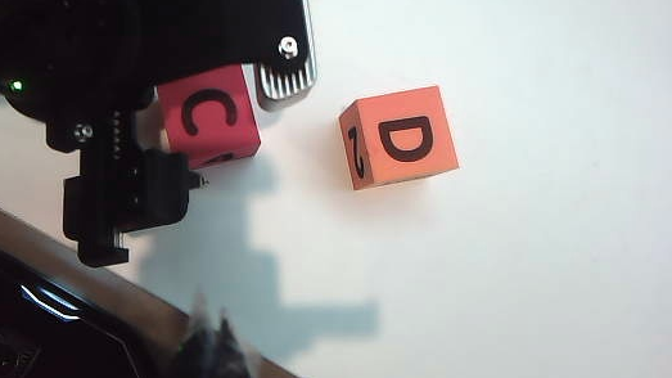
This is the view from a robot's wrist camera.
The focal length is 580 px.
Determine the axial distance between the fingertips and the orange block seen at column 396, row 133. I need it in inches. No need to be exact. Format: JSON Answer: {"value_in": 9}
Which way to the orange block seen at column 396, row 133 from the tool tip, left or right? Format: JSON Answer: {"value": "right"}
